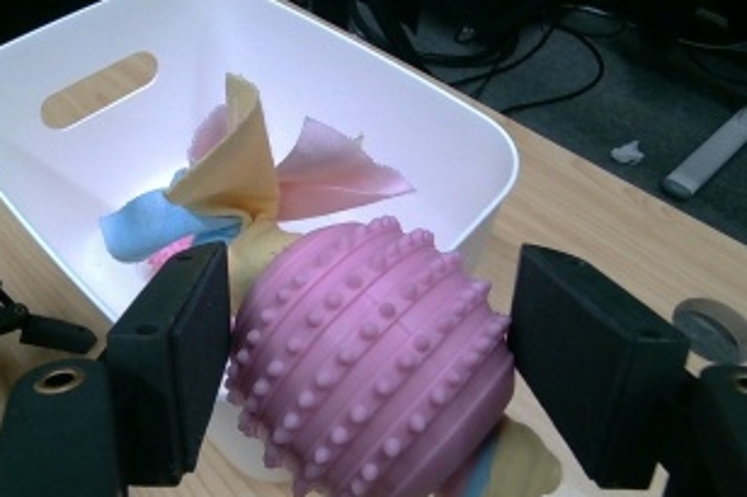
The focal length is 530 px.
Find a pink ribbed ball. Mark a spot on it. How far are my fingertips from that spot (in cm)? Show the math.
Where the fingertips would meet: at (370, 294), depth ≈ 11.2 cm
Pink ribbed ball: at (369, 369), depth ≈ 7.9 cm
Ahead = object depth - fingertip depth = 7.9 - 11.2 = -3.3 cm
Right of the fingertips ≈ -0.3 cm
Down from the fingertips ≈ 0.9 cm
Straight-line distance = sqrt(ahead^2 + right^2 + down^2) = sqrt((-3.3)^2 + (-0.3)^2 + 0.9^2) = 3.4 cm
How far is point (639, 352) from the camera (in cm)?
6.5
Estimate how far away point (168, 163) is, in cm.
41.2
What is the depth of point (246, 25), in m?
0.34
